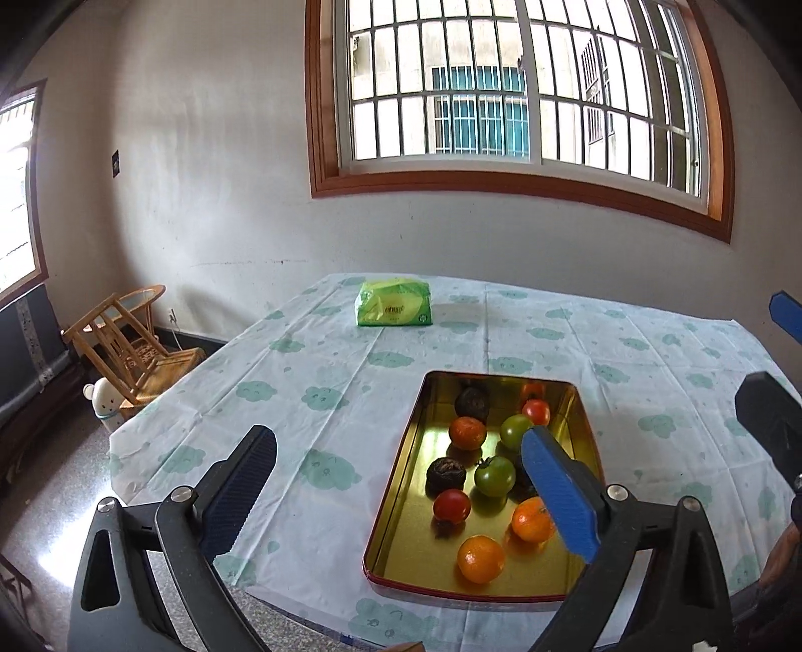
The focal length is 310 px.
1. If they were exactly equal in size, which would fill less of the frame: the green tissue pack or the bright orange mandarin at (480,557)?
the green tissue pack
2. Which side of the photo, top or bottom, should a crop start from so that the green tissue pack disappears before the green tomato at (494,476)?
top
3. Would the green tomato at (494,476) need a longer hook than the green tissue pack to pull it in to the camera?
no
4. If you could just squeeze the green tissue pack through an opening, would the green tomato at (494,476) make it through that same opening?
yes
